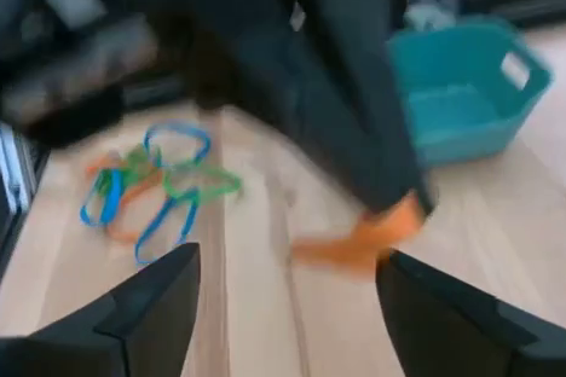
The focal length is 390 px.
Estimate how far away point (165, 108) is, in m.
0.422
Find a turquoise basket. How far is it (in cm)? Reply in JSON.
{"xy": [473, 76], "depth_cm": 32.8}
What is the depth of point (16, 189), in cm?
36.2
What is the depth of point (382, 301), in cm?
10.2
